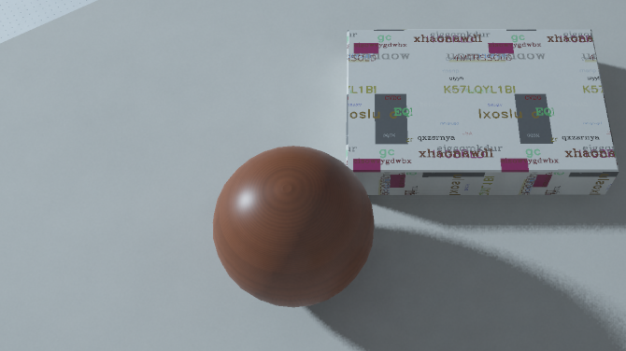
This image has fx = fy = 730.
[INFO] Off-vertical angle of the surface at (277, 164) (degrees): 67
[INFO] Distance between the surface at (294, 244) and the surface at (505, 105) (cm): 13.2
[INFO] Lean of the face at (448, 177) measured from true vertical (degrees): 0
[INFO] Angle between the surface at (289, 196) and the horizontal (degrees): 9
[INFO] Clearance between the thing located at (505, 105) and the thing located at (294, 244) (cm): 0.6
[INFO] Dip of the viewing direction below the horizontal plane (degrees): 61
